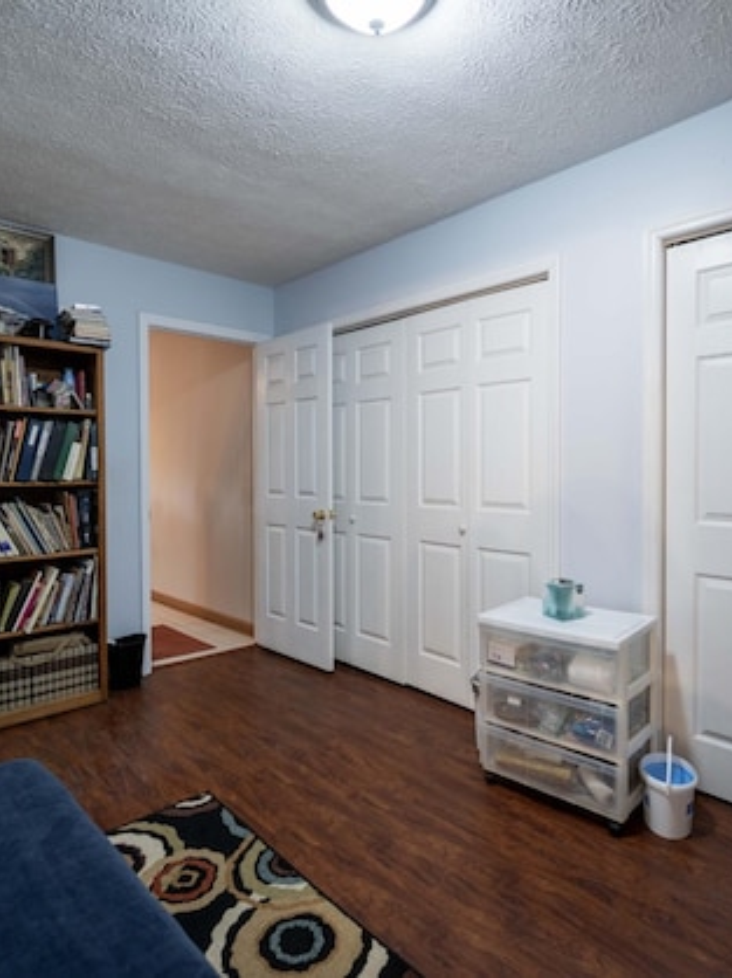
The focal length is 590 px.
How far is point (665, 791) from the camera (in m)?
1.95
